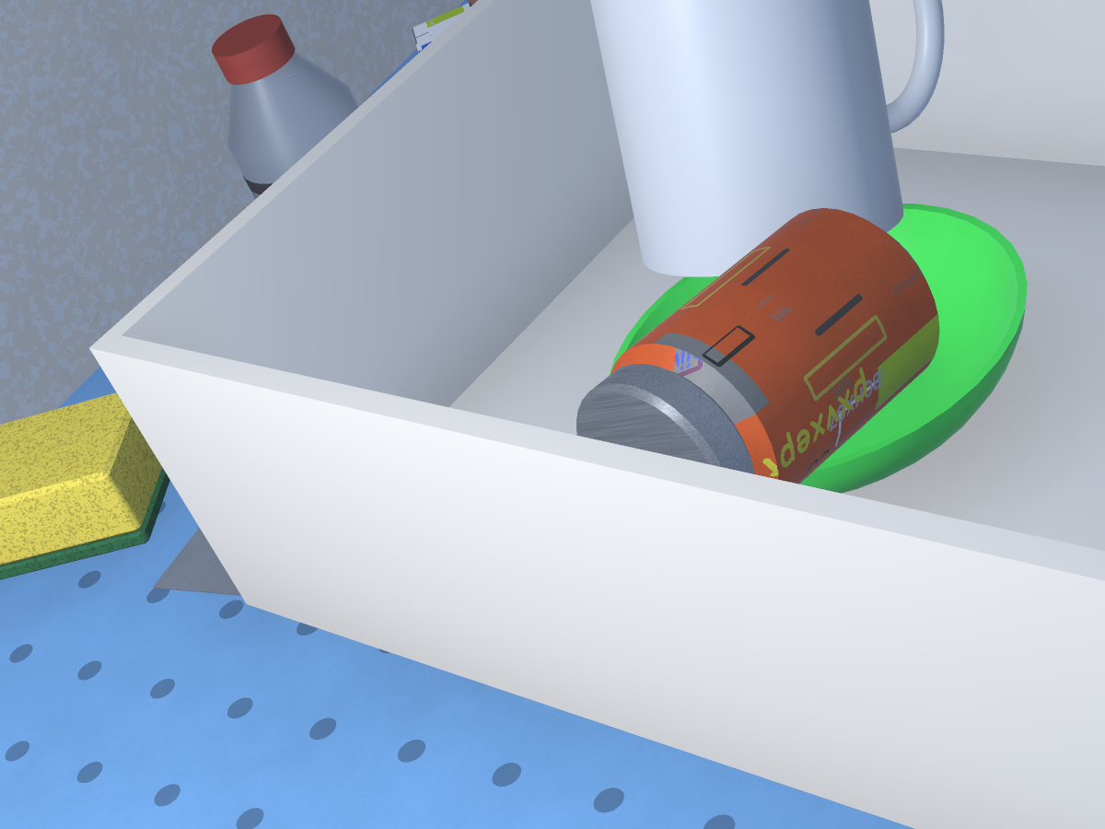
Input: Is distance camera to the jar at (775, 353) smaller than 300 millimetres? Reply YES or NO.
Output: NO
Input: Depth of the point at (305, 580) from the viewer?
Output: approximately 775 millimetres
Input: If I'm looking through this camera, how far away is the point at (854, 741)?
Output: approximately 612 millimetres
Input: Estimate depth: the point at (563, 242).
Output: approximately 901 millimetres
Input: how far between the point at (975, 3) and the jar at (775, 353)
Output: approximately 225 millimetres
Input: Measure the point at (854, 741) to the point at (853, 573), straight line.
Output: approximately 74 millimetres
